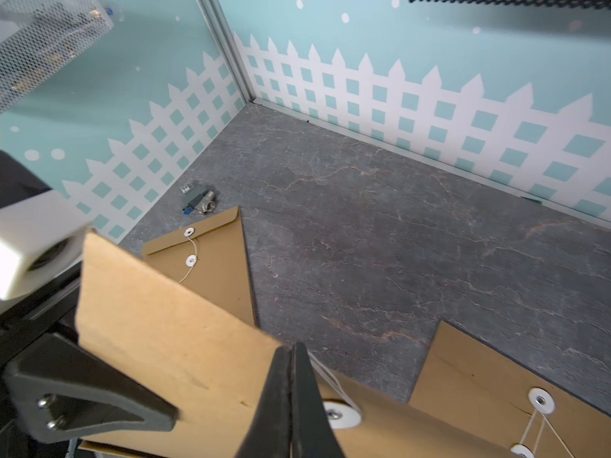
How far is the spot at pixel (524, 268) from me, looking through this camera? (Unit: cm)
40.2

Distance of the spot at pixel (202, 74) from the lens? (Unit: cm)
63.7

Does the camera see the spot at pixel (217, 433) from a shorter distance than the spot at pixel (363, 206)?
Yes.

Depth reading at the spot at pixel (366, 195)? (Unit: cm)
51.1

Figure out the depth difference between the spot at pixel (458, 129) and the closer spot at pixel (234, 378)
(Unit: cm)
35.0

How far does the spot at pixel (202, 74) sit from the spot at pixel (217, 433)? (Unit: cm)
72.1

